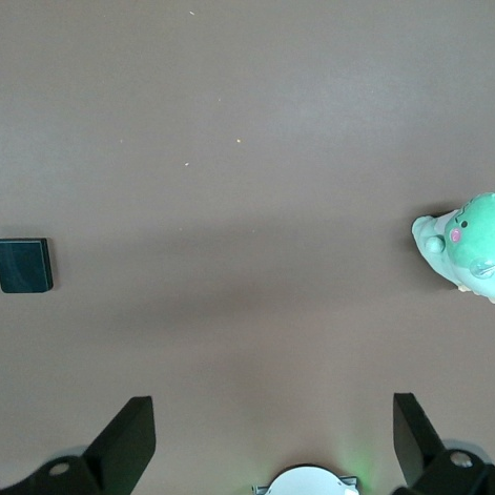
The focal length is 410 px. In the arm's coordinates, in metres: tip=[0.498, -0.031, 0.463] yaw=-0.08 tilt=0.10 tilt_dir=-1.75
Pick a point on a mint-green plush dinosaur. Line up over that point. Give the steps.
Mint-green plush dinosaur: at (483, 246)
Where the gripper would land: (293, 225)
Offset right in the picture ≈ 0.217 m
Offset up in the picture ≈ -0.001 m
Picture right, in the arm's axes = (cos(yaw), sin(yaw)) = (cos(-0.08), sin(-0.08)) = (0.997, -0.080)
Picture up, in the arm's axes = (-sin(yaw), cos(yaw)) = (0.080, 0.997)
Move = offset right × picture right + offset up × picture up = 0.217 × (0.997, -0.080) + (-0.001) × (0.080, 0.997) = (0.216, -0.018) m
Goal = tip + move = (0.498, -0.031) + (0.216, -0.018) = (0.714, -0.049) m
Distance to move = √(0.216² + (-0.018)²) = 0.217 m
Lined up already (within 0.02 m)? 0.217 ≥ 0.02, so no
